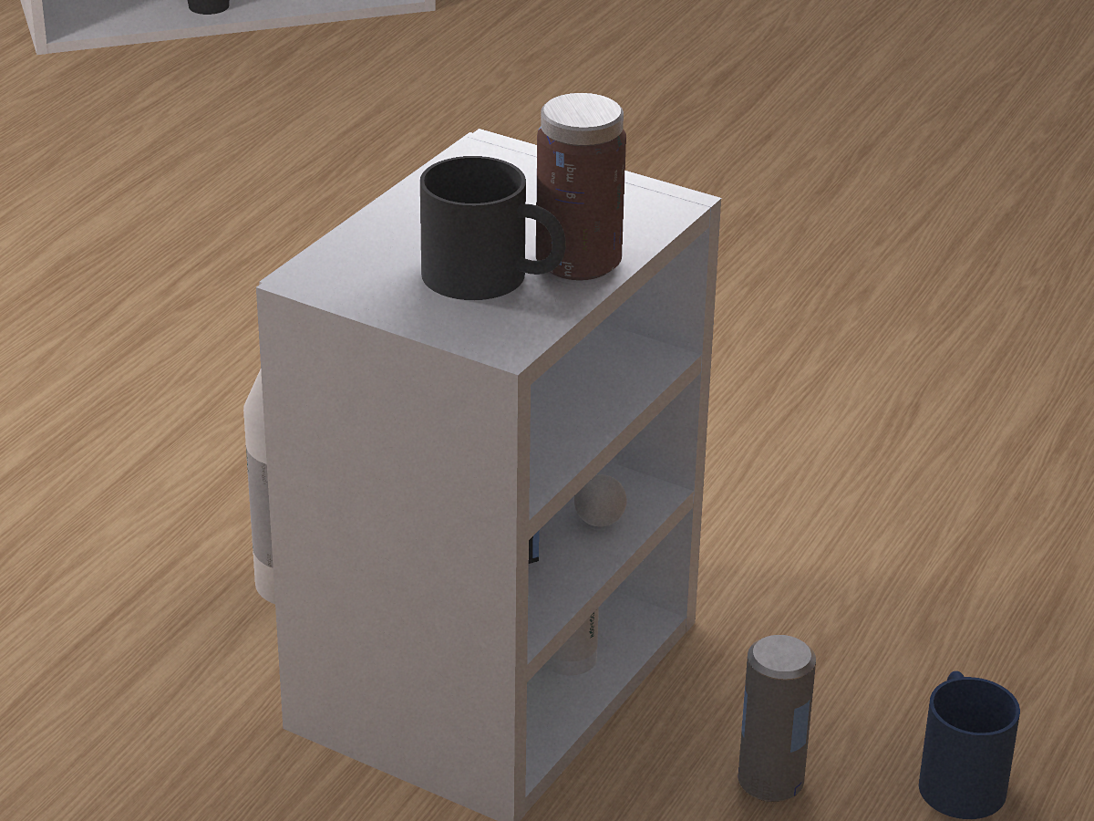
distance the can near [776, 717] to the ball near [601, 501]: 0.23 m
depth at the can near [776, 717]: 1.84 m
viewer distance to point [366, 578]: 1.81 m
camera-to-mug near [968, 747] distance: 1.84 m
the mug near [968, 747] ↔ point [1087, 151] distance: 1.21 m
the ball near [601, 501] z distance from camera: 1.91 m
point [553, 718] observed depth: 1.95 m
